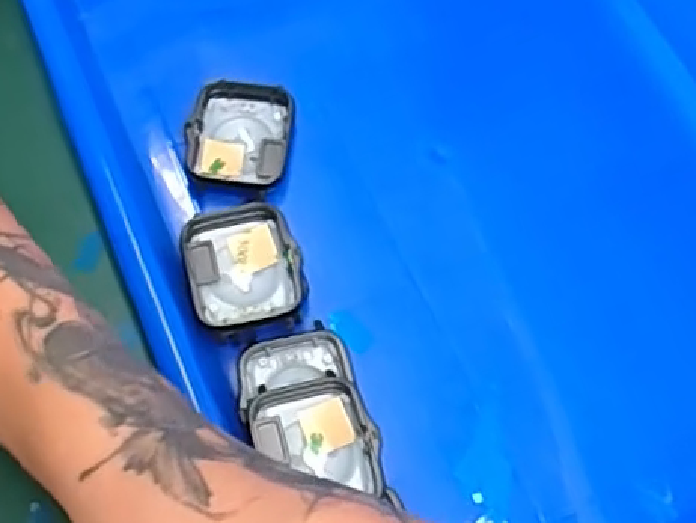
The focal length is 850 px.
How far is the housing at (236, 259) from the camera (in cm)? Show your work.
Edge pixels: (229, 209), (256, 325)
Real size ≈ 4.1 cm
Apparent size = √((256 − 229)² + (325 − 209)²) = 119 px
Distance = focal length × real size ÷ apparent size = 850 × 4.1 ÷ 119 = 29.3 cm
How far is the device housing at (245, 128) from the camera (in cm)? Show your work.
Edge pixels: (184, 131), (292, 131)
Real size ≈ 4.1 cm
Apparent size = 292 − 184 = 108 px
Distance = focal length × real size ÷ apparent size = 850 × 4.1 ÷ 108 = 32.3 cm
